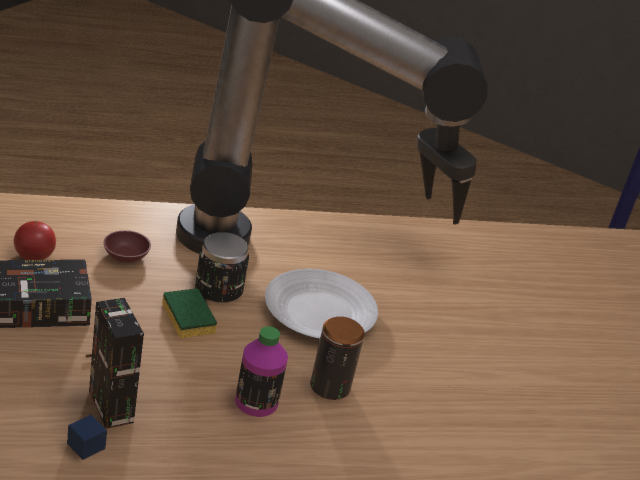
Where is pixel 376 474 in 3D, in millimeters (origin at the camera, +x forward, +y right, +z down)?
(1583, 83, 344)

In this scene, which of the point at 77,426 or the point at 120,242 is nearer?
the point at 77,426

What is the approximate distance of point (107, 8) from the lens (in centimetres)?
509.0

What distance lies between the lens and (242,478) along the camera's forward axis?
1530 mm

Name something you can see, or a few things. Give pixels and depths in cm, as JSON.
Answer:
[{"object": "box", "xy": [115, 362], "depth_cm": 149.6}, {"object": "sponge", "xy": [189, 313], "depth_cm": 177.9}]

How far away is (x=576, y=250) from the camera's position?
7.269ft

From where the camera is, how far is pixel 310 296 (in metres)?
1.913

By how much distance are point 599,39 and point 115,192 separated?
1976 millimetres

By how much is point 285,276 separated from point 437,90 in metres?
0.429

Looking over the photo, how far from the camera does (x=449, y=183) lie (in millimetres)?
4264

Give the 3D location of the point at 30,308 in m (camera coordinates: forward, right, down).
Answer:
(1.695, -0.455, 0.108)

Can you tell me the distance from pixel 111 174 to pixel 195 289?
2.132m

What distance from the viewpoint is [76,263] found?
178.6 centimetres

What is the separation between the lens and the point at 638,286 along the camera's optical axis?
7.029 ft

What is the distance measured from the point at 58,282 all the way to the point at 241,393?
360mm

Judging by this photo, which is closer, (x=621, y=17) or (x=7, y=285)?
(x=7, y=285)

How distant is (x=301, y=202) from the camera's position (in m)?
3.946

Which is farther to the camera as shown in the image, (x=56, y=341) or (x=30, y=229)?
(x=30, y=229)
